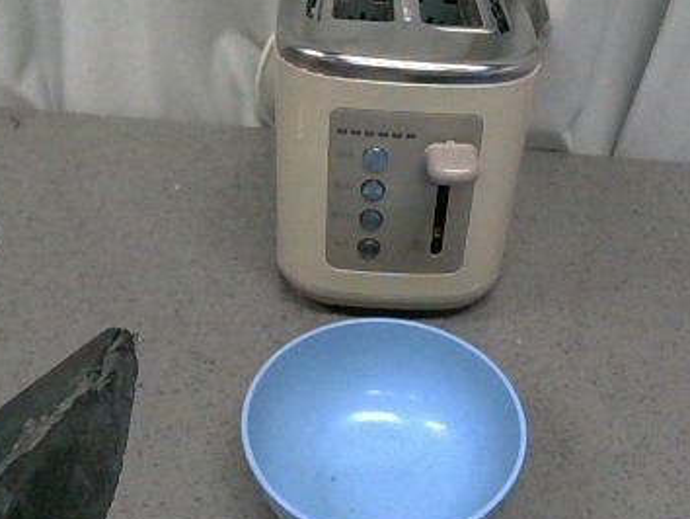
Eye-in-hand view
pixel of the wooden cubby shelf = no wooden cubby shelf visible
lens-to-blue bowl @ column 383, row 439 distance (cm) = 43.2
